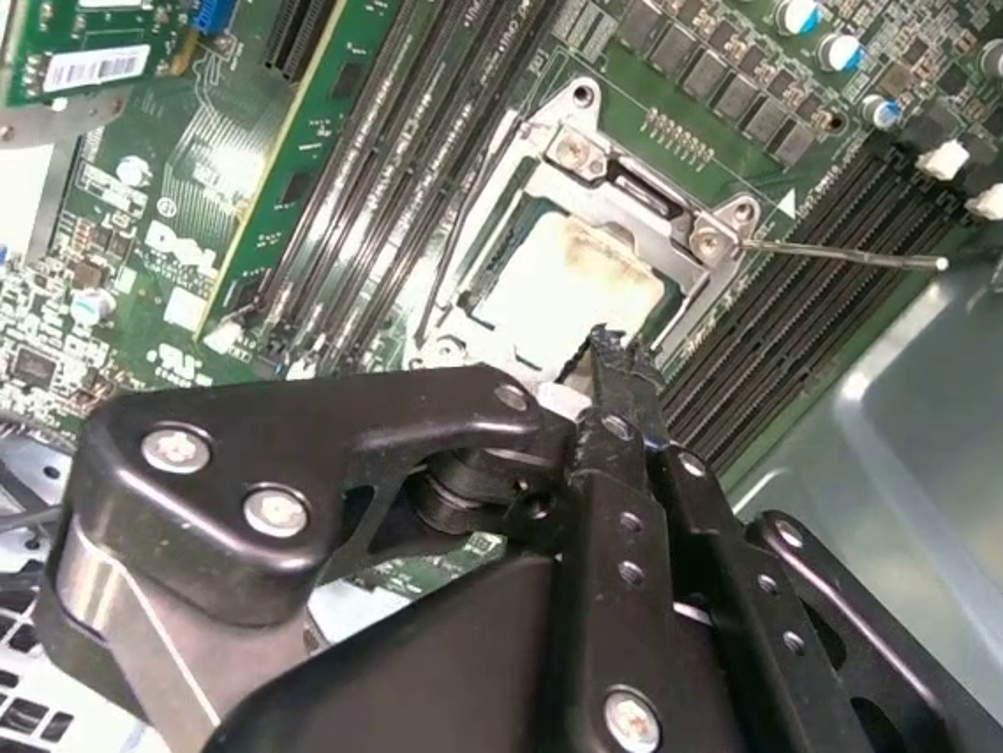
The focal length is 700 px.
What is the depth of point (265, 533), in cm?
6.6
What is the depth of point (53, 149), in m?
0.178
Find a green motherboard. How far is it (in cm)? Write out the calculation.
Location: (300, 198)
Edge pixels: (55, 234), (973, 234)
Apparent size = 973 - 55 = 918 px
True size ≈ 26.5 cm
Depth = focal length * true size / apparent size = 700 * 26.5 / 918 = 20.2 cm
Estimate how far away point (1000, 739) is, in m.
0.090
